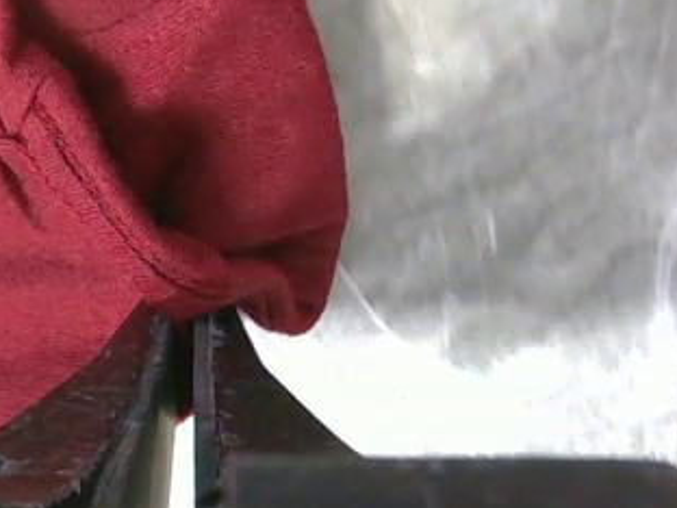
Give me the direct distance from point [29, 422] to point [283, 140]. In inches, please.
2.4 in
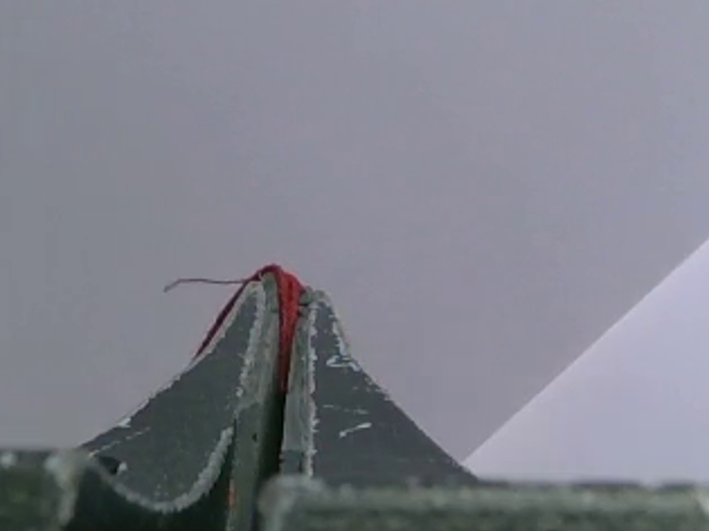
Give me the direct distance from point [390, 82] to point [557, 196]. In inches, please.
10.0 in
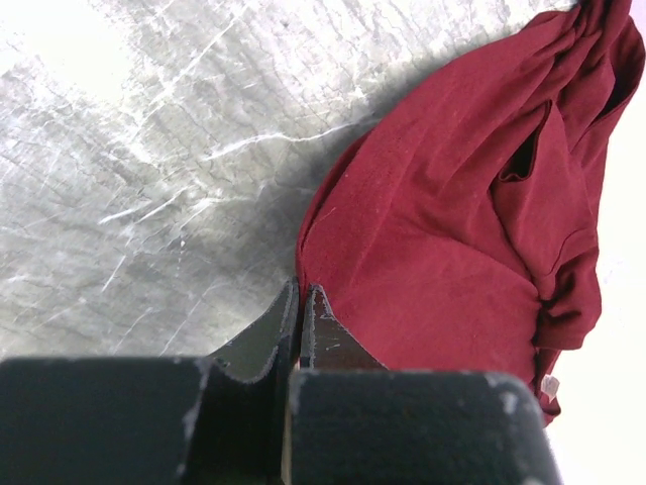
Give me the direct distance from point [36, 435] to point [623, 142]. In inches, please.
23.8 in
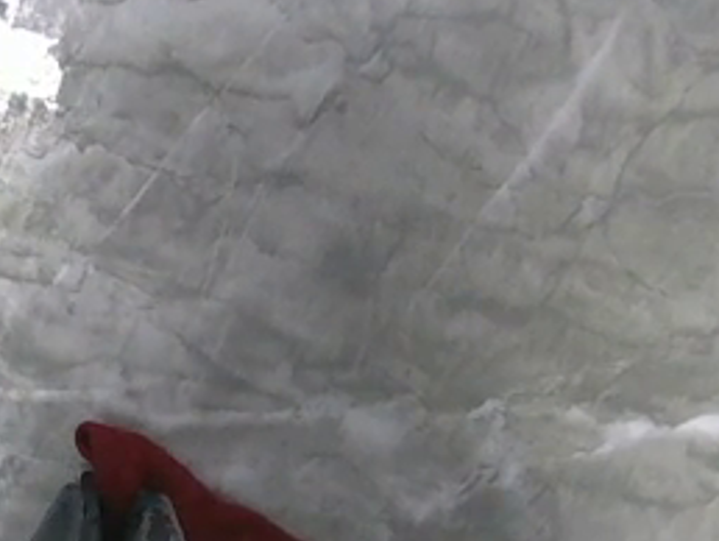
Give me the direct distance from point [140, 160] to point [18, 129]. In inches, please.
0.6 in
